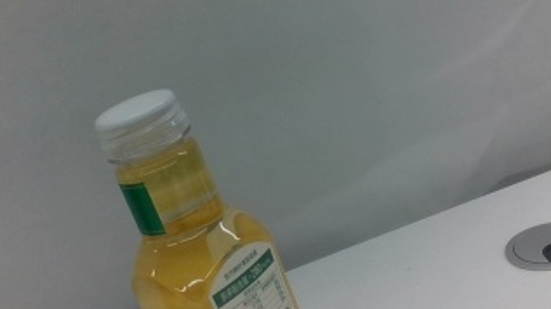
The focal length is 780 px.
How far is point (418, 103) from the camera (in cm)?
61.6
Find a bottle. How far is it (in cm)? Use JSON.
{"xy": [212, 289], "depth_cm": 34.4}
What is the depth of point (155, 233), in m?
0.350
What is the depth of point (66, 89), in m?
0.556
